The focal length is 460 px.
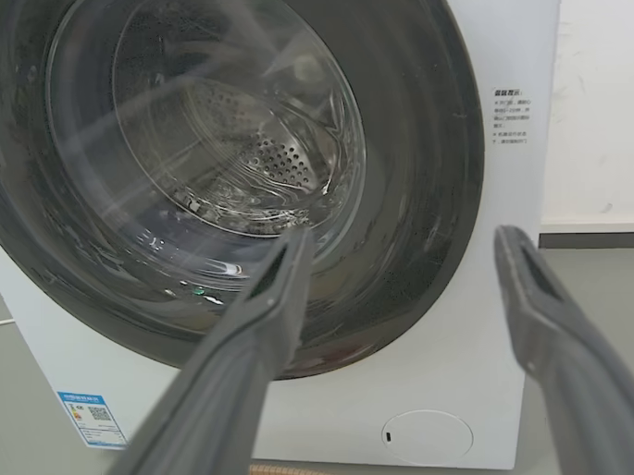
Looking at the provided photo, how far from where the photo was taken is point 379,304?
43.6cm

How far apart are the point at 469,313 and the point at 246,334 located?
16.17 inches

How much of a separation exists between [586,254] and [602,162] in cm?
21.8

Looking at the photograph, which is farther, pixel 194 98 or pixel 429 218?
pixel 194 98

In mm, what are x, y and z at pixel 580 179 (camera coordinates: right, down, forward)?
(569, -125, 912)

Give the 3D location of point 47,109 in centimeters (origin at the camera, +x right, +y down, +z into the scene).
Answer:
(-25.1, -12.1, 46.6)

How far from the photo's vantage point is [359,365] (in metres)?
0.531

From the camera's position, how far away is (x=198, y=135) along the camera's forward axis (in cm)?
50.1

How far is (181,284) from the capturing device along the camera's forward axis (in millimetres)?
523

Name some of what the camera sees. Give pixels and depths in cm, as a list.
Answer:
- blue energy label (93, 419): 70.2 cm
- white front-loading washing machine (517, 23): 32.2 cm

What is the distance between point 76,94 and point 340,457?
0.525 metres

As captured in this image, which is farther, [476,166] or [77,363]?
[77,363]

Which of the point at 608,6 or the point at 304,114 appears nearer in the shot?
the point at 304,114

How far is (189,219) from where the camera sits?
54.2 cm

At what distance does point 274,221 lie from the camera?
1.711ft

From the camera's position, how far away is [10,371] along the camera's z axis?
98.4 centimetres

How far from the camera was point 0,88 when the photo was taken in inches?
17.68

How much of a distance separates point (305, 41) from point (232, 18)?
69mm
